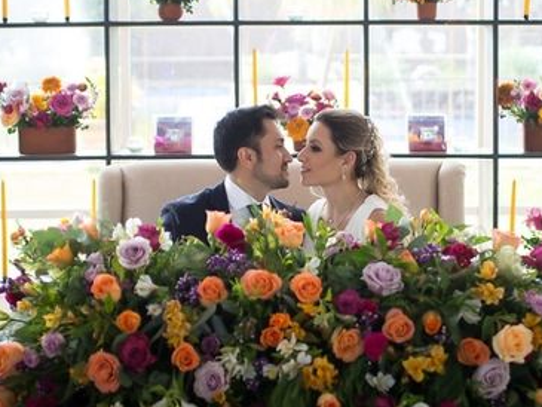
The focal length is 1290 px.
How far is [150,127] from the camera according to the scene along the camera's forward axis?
5167 mm

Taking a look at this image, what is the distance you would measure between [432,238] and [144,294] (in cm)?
50

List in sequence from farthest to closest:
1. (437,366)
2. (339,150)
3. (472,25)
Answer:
(472,25)
(339,150)
(437,366)

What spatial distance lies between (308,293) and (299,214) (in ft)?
6.46

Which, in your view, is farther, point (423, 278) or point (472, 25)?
point (472, 25)

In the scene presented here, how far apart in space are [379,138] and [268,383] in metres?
1.90

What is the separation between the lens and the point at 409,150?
4.66 meters

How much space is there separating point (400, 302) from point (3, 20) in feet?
9.53

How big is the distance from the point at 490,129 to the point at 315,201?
1.07 meters

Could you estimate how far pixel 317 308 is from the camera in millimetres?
1984

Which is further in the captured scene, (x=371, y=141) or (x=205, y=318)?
(x=371, y=141)

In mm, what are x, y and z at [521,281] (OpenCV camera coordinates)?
(404, 126, 2077)

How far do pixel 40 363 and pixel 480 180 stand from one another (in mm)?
3188

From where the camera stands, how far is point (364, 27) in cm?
456

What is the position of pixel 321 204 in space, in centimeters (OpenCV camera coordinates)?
(16, 0, 397)

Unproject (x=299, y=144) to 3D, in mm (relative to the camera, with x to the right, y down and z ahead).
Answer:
(98, -203, 4459)

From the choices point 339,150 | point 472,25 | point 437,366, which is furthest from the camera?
point 472,25

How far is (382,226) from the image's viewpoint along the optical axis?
213cm

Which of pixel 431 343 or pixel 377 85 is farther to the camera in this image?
pixel 377 85

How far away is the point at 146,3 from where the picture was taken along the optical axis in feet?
17.0

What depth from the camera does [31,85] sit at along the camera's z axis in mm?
5182

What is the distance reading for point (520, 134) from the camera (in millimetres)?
4608

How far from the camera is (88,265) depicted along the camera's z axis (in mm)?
2125
